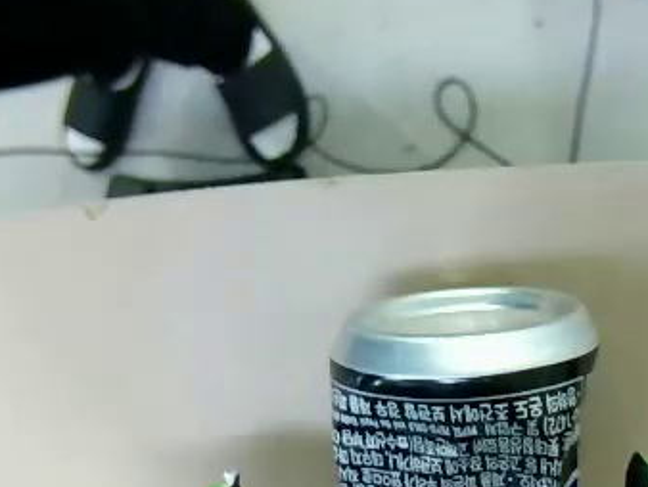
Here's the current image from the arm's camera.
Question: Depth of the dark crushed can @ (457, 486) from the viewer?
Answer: 11.0 cm

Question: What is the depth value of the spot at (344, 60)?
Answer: 101.1 cm

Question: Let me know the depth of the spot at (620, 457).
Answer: 15.1 cm

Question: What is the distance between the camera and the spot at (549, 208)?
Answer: 15.0 cm

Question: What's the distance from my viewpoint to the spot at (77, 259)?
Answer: 17.4 cm

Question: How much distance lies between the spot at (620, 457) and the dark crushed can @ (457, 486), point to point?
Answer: 6.4 cm

